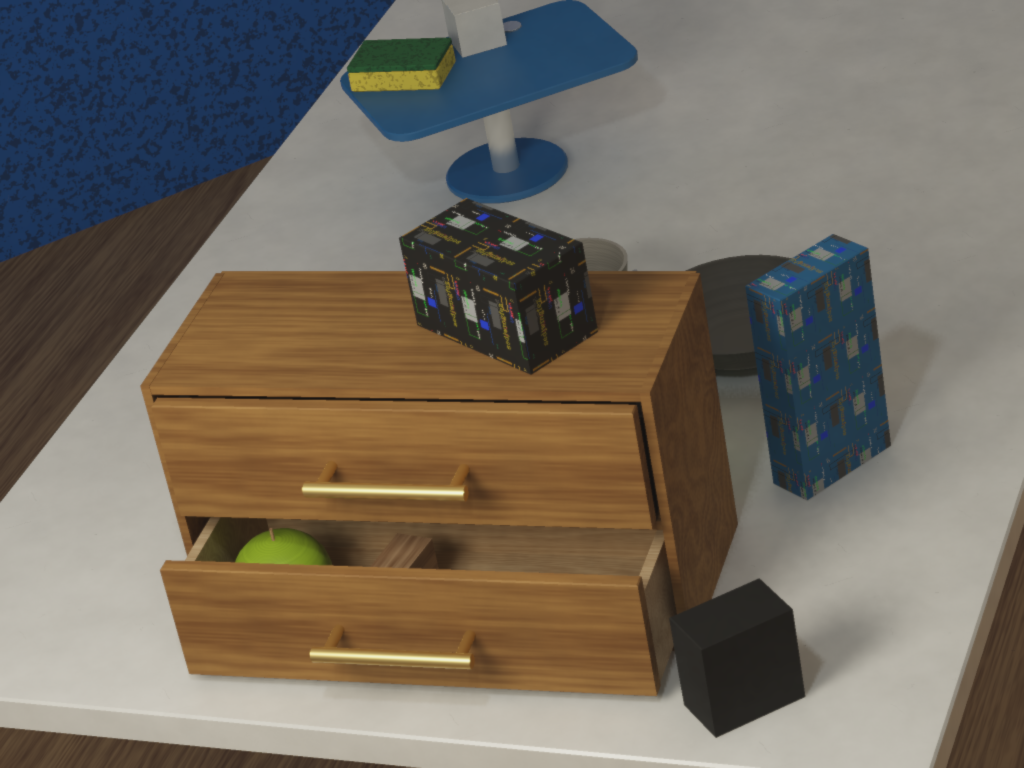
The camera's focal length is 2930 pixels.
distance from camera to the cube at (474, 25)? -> 2.7 metres
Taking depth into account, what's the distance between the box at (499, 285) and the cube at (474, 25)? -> 0.8 metres
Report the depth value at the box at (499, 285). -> 2.0 metres
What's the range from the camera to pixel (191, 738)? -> 2.2 metres
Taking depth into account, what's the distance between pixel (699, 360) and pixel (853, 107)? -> 0.7 metres
